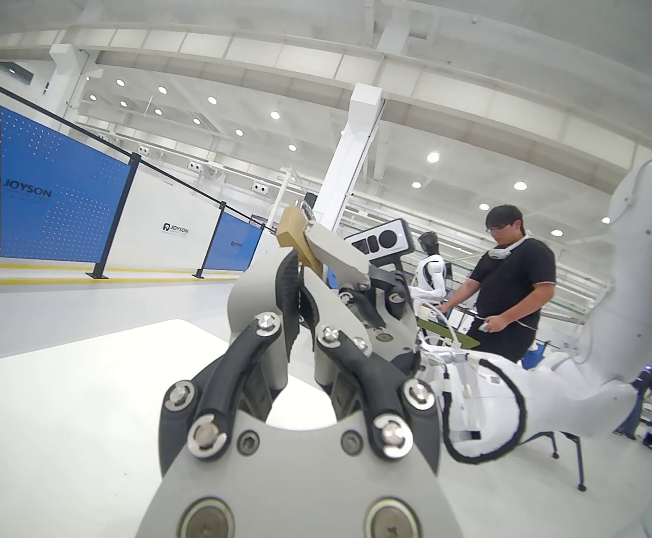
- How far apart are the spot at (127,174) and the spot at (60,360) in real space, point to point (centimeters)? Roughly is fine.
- approximately 228 centimeters
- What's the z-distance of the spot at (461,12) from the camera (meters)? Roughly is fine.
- approximately 5.21 meters
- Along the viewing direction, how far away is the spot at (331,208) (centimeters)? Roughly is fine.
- approximately 633 centimeters
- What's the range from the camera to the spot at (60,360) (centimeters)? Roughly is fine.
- approximately 35 centimeters
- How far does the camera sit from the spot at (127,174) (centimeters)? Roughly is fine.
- approximately 204 centimeters
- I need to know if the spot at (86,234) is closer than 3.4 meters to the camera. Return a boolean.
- true
